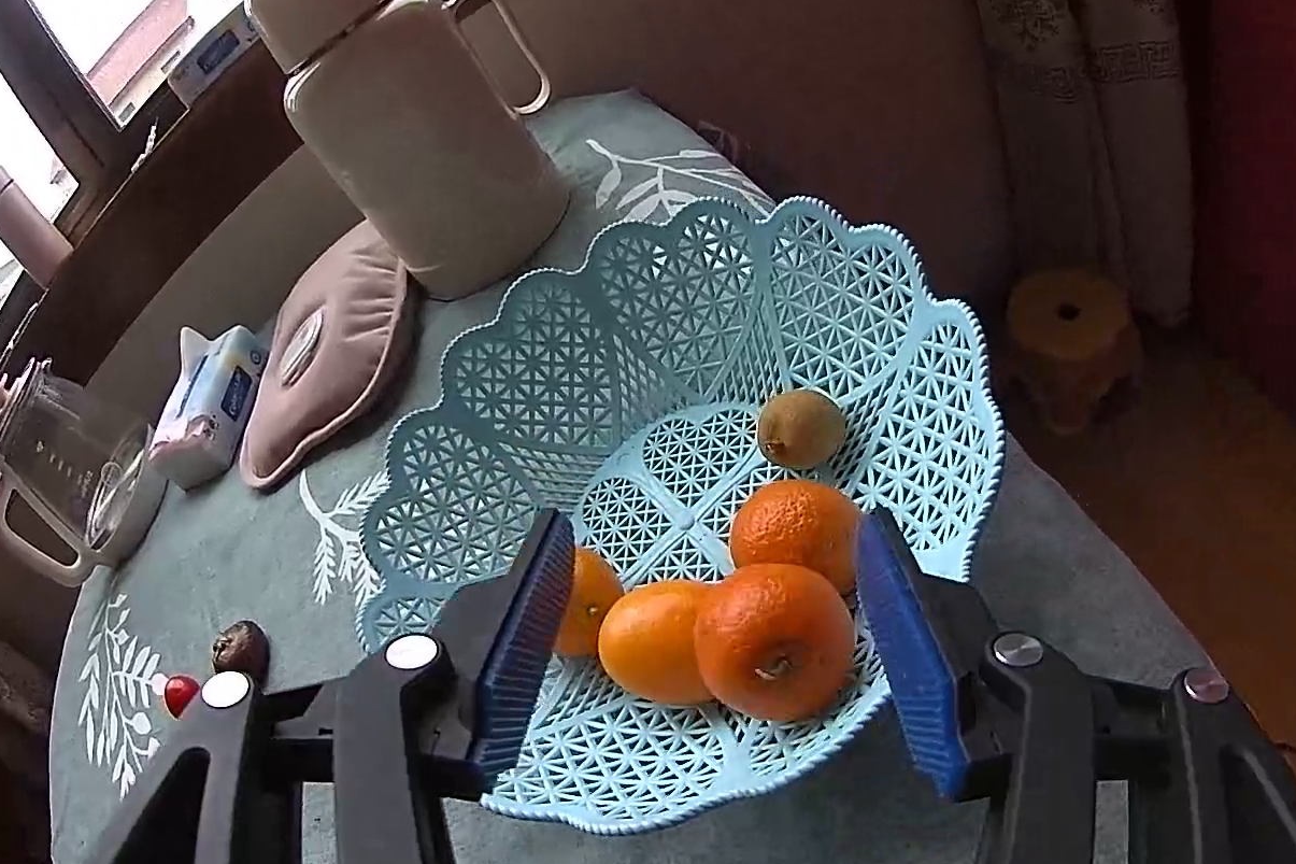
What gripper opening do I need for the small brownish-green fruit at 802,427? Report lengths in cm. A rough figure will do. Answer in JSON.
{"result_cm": 3}
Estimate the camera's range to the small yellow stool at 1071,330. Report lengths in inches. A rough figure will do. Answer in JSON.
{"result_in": 34}
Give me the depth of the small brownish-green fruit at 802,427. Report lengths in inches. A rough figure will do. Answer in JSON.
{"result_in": 8}
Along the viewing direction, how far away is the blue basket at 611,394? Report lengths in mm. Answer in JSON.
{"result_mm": 270}
